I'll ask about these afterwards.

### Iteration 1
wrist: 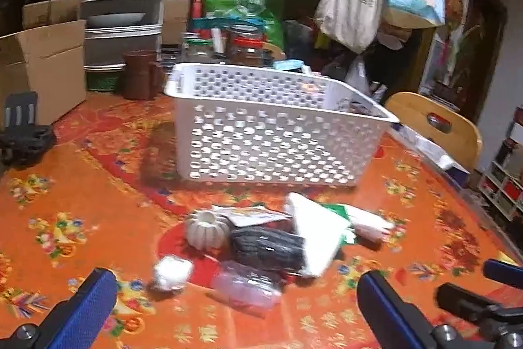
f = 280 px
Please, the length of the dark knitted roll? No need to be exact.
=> Approx. 3 inches

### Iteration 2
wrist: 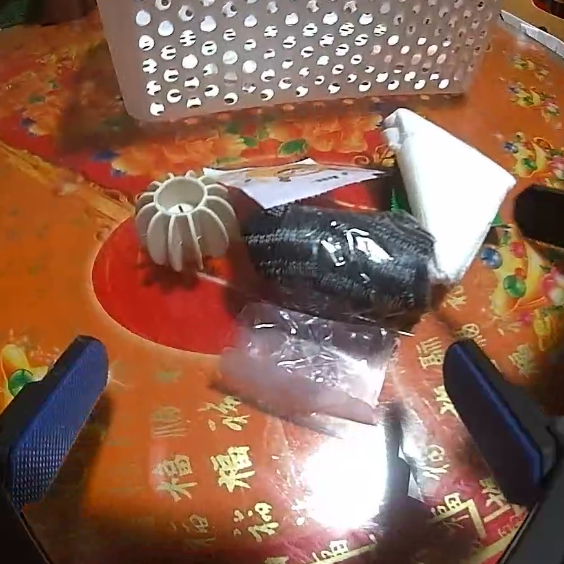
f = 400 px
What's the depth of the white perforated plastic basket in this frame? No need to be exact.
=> Approx. 8 inches
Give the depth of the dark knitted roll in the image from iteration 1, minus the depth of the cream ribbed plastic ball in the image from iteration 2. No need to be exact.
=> 3 inches
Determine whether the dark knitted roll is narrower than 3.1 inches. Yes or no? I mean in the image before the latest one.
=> Yes
